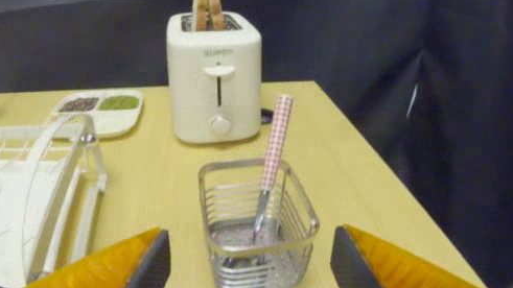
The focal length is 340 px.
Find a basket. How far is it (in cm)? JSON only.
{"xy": [269, 283], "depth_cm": 23.0}
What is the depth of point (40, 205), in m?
0.316
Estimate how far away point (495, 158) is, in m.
0.593
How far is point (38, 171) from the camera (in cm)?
37.4
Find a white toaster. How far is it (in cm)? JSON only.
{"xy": [212, 53], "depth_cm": 40.8}
